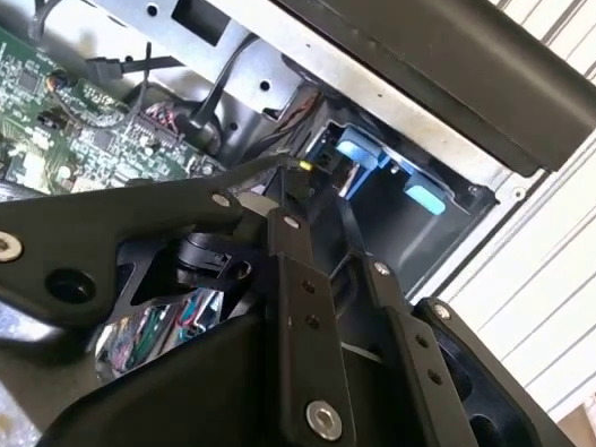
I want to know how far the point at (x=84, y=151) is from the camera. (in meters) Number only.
0.313
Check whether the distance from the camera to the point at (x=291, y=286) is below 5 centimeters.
No
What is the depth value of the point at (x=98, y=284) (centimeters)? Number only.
7.0
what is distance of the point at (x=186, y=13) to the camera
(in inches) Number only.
8.1
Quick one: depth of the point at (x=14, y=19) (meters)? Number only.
0.290
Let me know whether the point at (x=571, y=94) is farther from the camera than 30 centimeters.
No
